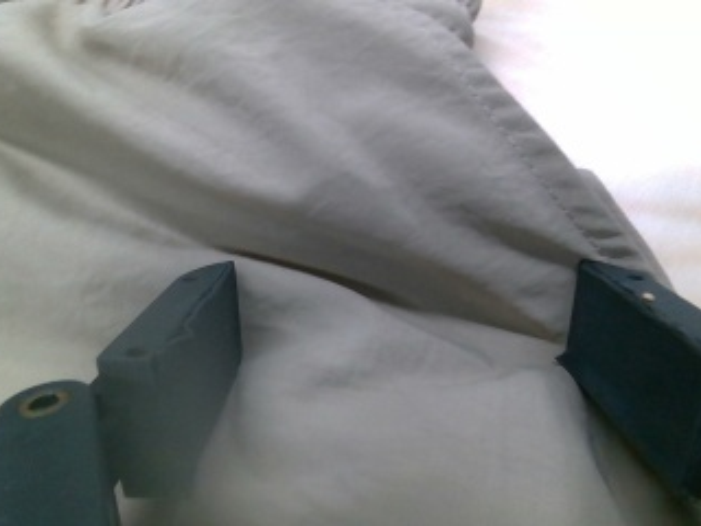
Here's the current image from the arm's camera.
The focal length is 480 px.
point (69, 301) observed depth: 101 millimeters.
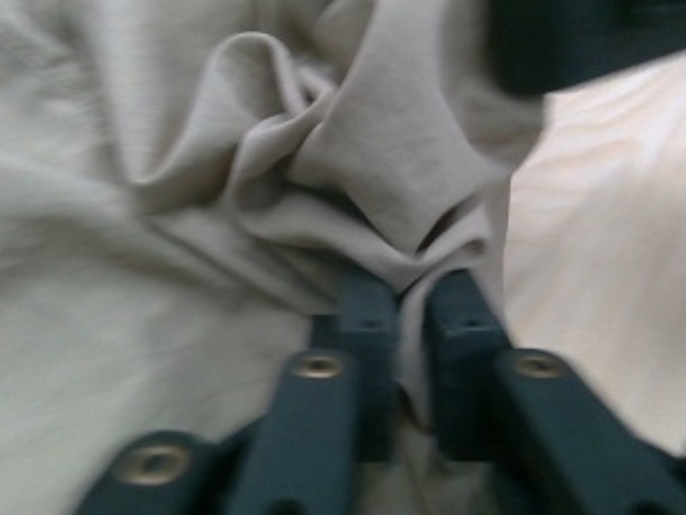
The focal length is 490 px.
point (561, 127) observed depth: 225 millimeters.
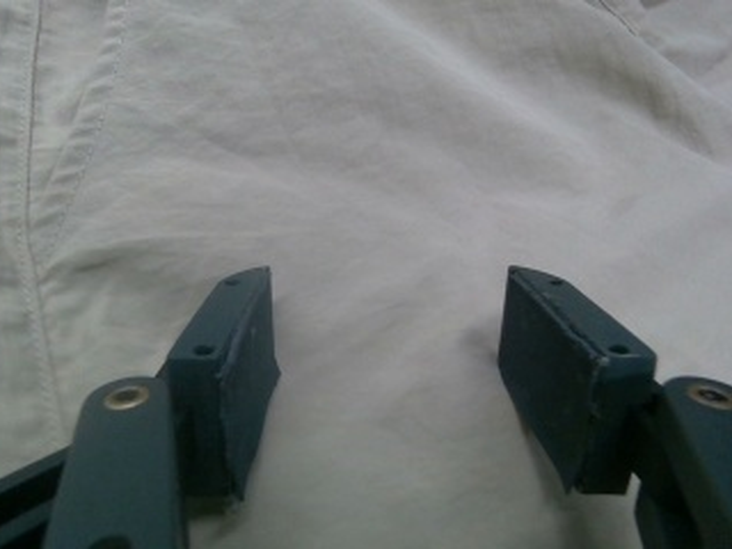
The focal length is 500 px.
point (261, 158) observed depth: 160 millimeters.
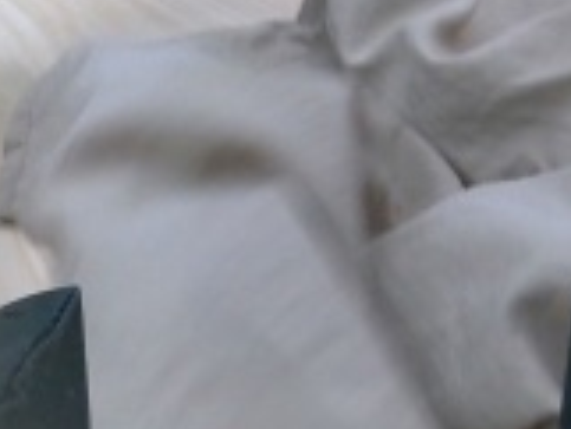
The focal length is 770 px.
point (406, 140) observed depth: 241 millimeters.
